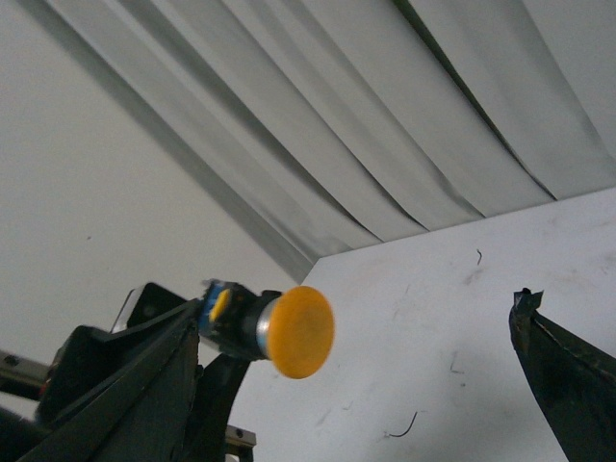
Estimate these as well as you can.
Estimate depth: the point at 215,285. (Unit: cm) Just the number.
20.1
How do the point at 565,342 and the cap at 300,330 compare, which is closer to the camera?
point at 565,342
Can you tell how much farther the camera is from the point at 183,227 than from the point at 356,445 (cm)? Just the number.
38.6
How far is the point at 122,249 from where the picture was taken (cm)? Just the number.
78.8
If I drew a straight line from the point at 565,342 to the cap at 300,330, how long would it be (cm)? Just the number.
10.2
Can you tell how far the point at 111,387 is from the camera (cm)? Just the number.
7.5
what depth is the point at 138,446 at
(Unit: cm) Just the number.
7.2
